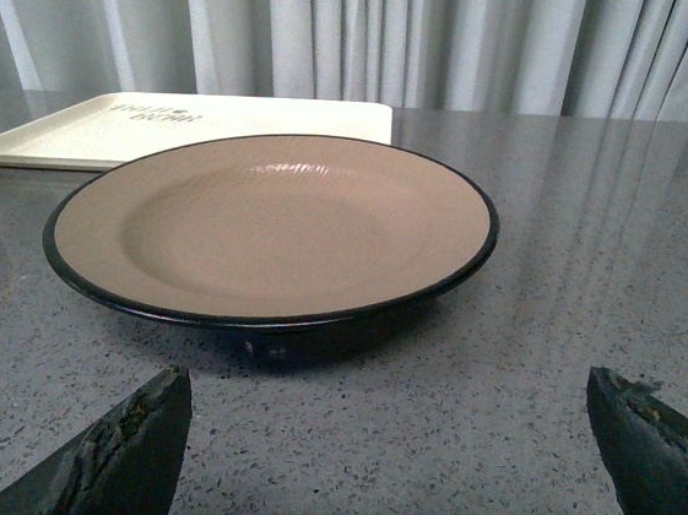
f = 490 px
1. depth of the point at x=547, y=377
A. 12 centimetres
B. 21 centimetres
B.
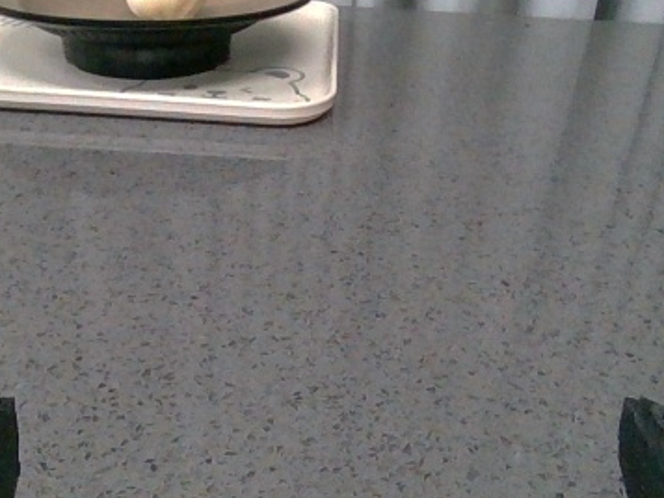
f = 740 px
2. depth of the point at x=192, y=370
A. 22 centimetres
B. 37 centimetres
A.
